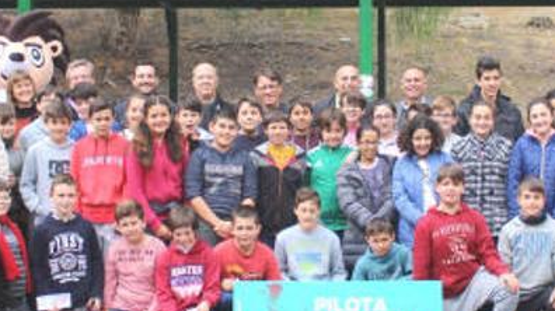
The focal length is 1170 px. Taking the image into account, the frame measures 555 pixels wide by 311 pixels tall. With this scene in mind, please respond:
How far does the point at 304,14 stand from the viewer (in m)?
25.9

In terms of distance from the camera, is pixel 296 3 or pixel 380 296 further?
pixel 296 3

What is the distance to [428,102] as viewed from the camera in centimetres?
852

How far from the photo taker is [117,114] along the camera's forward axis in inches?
334

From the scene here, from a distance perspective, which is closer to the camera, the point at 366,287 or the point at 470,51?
the point at 366,287

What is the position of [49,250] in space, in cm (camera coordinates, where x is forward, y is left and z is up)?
(701, 134, -56)

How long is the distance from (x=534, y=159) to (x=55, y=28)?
4.42 m

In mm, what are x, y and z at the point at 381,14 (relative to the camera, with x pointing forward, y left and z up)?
(13621, -1222, 1649)

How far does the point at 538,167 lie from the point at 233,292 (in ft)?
6.71

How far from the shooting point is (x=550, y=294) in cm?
679

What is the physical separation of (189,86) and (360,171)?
51.4ft

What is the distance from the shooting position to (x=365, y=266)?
22.7 feet

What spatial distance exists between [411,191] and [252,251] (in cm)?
108

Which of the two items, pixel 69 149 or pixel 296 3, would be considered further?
pixel 296 3

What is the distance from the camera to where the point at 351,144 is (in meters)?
7.64

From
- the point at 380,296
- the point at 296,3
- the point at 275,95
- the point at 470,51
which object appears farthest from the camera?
the point at 470,51

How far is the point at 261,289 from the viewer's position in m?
6.65

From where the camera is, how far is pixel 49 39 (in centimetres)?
967

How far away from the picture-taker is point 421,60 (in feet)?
80.8

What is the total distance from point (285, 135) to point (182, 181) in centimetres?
72

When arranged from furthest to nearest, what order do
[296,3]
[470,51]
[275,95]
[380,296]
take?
[470,51]
[296,3]
[275,95]
[380,296]

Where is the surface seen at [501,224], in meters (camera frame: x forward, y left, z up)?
(7.26, -1.40, -0.44)

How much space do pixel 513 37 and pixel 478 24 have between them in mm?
1086
